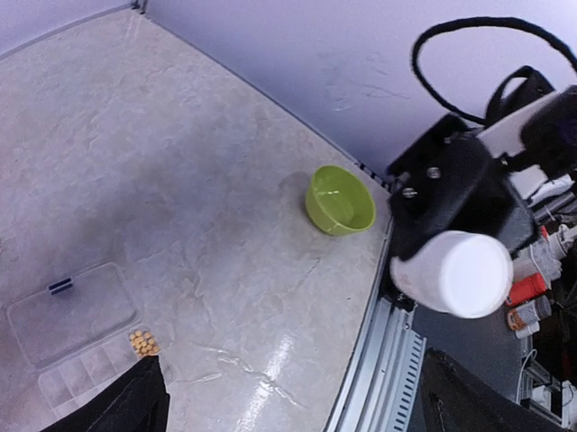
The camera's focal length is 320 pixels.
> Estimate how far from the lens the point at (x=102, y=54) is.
The camera is 43.2 centimetres from the point at (x=102, y=54).
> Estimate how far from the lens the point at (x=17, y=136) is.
The camera is 29.6 centimetres from the point at (x=17, y=136).
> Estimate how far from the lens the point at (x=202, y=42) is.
The camera is 63.4 centimetres from the point at (x=202, y=42).
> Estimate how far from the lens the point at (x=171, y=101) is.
The camera is 45.5 centimetres from the point at (x=171, y=101).
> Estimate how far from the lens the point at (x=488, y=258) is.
The camera is 9.2 centimetres from the point at (x=488, y=258).
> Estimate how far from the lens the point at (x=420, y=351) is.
The camera is 43.8 centimetres from the point at (x=420, y=351).
